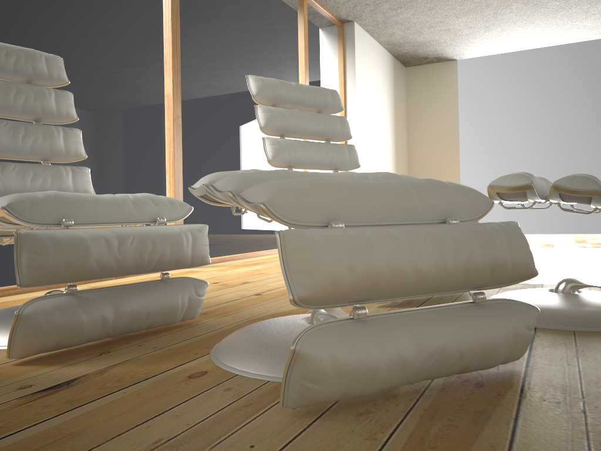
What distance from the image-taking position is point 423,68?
7.52 m

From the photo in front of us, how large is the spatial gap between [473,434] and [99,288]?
0.96m

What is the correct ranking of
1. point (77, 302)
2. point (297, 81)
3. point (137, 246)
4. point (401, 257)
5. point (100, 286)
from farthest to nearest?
point (297, 81), point (100, 286), point (137, 246), point (77, 302), point (401, 257)

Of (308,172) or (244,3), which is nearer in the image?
(308,172)

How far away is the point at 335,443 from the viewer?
2.41 feet

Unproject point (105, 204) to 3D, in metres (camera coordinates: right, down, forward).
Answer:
(-0.52, -0.01, 1.38)

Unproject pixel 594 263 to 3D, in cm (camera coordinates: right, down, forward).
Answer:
(172, 32, 304)

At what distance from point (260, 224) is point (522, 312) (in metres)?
3.23

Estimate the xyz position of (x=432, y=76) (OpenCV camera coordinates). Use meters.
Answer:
(1.89, -1.91, 7.46)

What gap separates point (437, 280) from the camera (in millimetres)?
920

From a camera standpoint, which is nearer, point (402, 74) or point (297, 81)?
point (297, 81)

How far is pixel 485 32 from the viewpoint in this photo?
6.21 m

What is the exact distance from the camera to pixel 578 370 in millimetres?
1042

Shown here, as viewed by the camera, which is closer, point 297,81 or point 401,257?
point 401,257

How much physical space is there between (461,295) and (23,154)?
1.67 meters

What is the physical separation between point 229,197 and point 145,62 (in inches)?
90.4

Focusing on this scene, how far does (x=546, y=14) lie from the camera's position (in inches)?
224

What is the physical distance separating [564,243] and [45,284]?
4.84 m

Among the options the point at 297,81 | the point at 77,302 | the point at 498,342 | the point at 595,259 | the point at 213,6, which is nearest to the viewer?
the point at 498,342

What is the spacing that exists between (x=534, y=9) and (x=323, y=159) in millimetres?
4332

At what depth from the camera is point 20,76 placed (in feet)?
6.25

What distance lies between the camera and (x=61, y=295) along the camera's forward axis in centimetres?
124

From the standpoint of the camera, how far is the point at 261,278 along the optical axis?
2.66 metres
